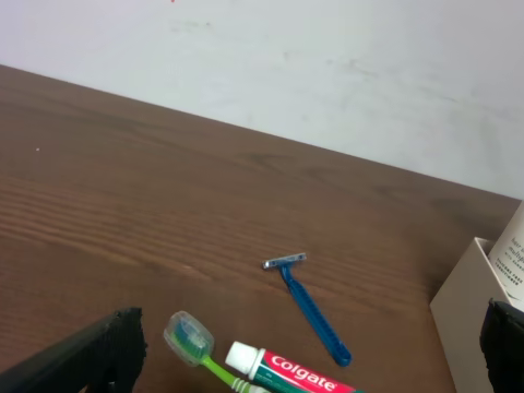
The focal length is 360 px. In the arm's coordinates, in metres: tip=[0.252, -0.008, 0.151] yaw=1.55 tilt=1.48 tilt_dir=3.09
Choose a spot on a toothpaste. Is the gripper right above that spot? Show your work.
Toothpaste: pixel (282, 371)
Spot straight below the gripper: below the image
Offset right in the image: about 0.028 m
Offset up in the image: about 0.079 m
Image right, in the arm's axes = (cos(yaw), sin(yaw)) = (cos(1.55), sin(1.55)) = (0.021, 1.000)
Image up, in the arm's axes = (-sin(yaw), cos(yaw)) = (-1.000, 0.021)
Move = offset right * image right + offset up * image up = 0.028 * (0.021, 1.000) + 0.079 * (-1.000, 0.021) = (-0.078, 0.030) m
Goal = tip + move = (0.252, -0.008) + (-0.078, 0.030) = (0.174, 0.022) m
Length of the move = sqrt((-0.078)^2 + 0.030^2) = 0.084 m
Lined up (within 0.02 m)? 0.084 >= 0.02, so no
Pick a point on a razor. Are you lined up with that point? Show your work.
Razor: pixel (309, 306)
Spot straight below the gripper: below the image
Offset right in the image: about 0.052 m
Offset up in the image: about 0.152 m
Image right, in the arm's axes = (cos(yaw), sin(yaw)) = (cos(1.55), sin(1.55)) = (0.021, 1.000)
Image up, in the arm's axes = (-sin(yaw), cos(yaw)) = (-1.000, 0.021)
Move = offset right * image right + offset up * image up = 0.052 * (0.021, 1.000) + 0.152 * (-1.000, 0.021) = (-0.151, 0.055) m
Goal = tip + move = (0.252, -0.008) + (-0.151, 0.055) = (0.101, 0.047) m
Length of the move = sqrt((-0.151)^2 + 0.055^2) = 0.161 m
Lined up (within 0.02 m)? 0.161 >= 0.02, so no
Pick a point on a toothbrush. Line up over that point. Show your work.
Toothbrush: pixel (190, 337)
Spot straight below the gripper: below the image
Offset right in the image: about -0.037 m
Offset up in the image: about 0.093 m
Image right, in the arm's axes = (cos(yaw), sin(yaw)) = (cos(1.55), sin(1.55)) = (0.021, 1.000)
Image up, in the arm's axes = (-sin(yaw), cos(yaw)) = (-1.000, 0.021)
Move = offset right * image right + offset up * image up = -0.037 * (0.021, 1.000) + 0.093 * (-1.000, 0.021) = (-0.094, -0.035) m
Goal = tip + move = (0.252, -0.008) + (-0.094, -0.035) = (0.158, -0.043) m
Length of the move = sqrt((-0.094)^2 + (-0.035)^2) = 0.100 m
Lined up before the move (within 0.02 m)? 0.100 >= 0.02, so no
